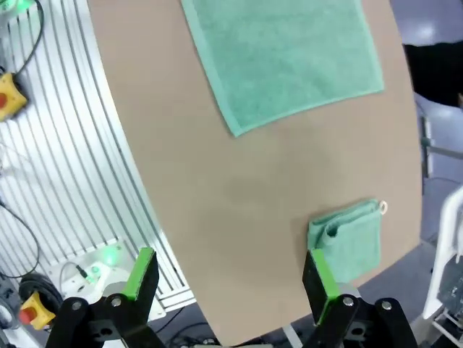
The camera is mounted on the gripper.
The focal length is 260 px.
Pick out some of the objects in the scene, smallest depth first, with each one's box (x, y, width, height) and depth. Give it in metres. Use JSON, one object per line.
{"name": "green towel", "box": [182, 0, 201, 136], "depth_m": 0.388}
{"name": "yellow emergency stop button", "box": [20, 291, 36, 39], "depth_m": 0.449}
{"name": "green towel", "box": [307, 199, 75, 84], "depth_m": 0.491}

